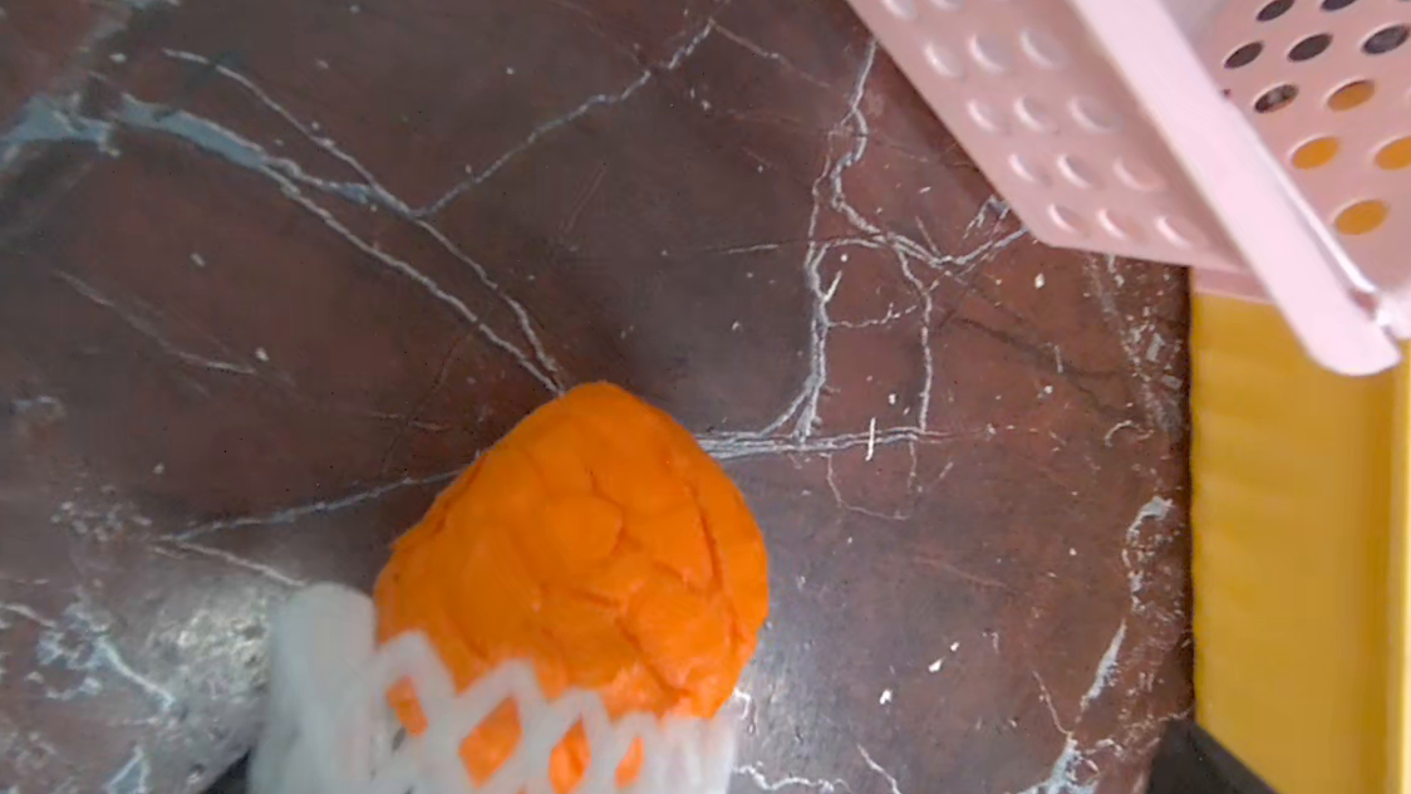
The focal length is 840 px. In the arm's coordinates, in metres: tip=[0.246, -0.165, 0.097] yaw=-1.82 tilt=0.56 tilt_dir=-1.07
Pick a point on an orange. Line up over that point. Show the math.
Orange: at (570, 547)
Where the gripper would land: (660, 661)
Error right in the picture ≈ -0.010 m
Error up in the picture ≈ 0.014 m
Picture right, in the arm's axes = (cos(yaw), sin(yaw)) = (cos(-1.82), sin(-1.82)) = (-0.247, -0.969)
Picture up, in the arm's axes = (-sin(yaw), cos(yaw)) = (0.969, -0.247)
Move = error right × picture right + error up × picture up = -0.010 × (-0.247, -0.969) + 0.014 × (0.969, -0.247) = (0.016, 0.006) m
Target = tip + move = (0.246, -0.165) + (0.016, 0.006) = (0.262, -0.159) m
Length of the move = √(0.016² + 0.006²) = 0.017 m
Already lined up (within 0.02 m)? 0.017 < 0.02, so yes
